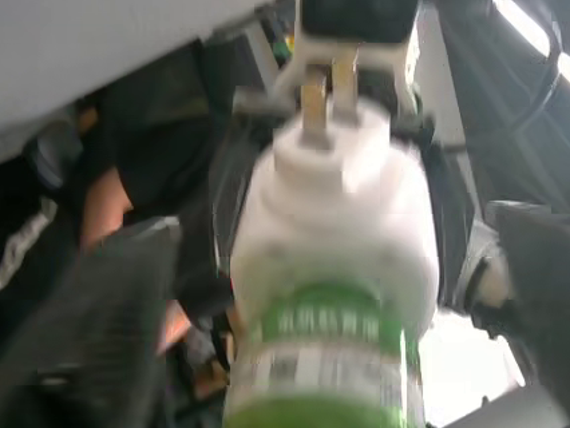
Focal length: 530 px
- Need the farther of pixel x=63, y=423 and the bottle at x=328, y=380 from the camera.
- The bottle at x=328, y=380
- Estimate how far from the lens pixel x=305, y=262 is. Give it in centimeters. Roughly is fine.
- 11 cm
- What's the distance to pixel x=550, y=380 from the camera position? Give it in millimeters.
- 83 mm
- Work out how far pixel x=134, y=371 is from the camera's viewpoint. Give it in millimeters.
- 73 mm
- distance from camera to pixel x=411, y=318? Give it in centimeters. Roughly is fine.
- 11 cm
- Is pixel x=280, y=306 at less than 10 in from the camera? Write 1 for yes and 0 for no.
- 1
